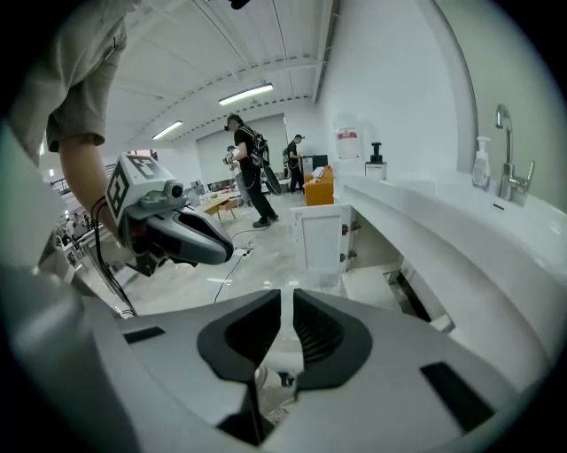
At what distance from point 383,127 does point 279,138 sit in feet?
12.159

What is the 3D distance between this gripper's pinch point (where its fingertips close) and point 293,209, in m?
0.571

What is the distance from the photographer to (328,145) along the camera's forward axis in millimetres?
3003

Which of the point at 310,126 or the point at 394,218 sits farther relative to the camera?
the point at 310,126

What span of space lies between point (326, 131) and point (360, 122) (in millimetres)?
2176

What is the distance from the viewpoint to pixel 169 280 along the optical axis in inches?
46.65

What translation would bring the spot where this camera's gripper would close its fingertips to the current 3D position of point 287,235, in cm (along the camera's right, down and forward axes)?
(4.6, 8.5, 171.7)

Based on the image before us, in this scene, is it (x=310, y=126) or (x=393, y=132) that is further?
(x=310, y=126)

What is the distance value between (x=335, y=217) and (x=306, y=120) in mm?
4165

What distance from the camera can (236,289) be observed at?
1.068m

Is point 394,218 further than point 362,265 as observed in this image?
No

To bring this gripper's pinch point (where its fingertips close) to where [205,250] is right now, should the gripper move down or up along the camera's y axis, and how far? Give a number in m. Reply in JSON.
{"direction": "up", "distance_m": 0.025}

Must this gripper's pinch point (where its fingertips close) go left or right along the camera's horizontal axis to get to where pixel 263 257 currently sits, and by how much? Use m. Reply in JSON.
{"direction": "left", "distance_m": 0.226}

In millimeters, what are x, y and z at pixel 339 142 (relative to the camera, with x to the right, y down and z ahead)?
(599, -903, 1259)

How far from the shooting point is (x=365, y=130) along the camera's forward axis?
110.0 centimetres

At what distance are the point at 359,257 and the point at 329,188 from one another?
1483mm

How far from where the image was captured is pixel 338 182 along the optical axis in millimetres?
1433

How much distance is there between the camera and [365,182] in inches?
13.87

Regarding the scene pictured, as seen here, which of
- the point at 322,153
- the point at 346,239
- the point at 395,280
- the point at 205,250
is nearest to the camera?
the point at 205,250

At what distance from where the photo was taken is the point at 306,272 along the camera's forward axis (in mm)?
845

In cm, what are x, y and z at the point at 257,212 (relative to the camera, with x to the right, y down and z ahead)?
(-59.1, -28.3, 285.9)

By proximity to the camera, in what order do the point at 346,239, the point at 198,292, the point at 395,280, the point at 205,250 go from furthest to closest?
the point at 198,292, the point at 395,280, the point at 346,239, the point at 205,250

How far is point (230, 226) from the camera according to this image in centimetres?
239.7

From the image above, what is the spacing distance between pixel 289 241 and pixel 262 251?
1.195ft

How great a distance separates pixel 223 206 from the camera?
7.294ft

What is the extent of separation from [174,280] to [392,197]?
1.883 meters

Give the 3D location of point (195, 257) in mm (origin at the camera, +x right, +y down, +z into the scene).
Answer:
(-102, 37, 135)
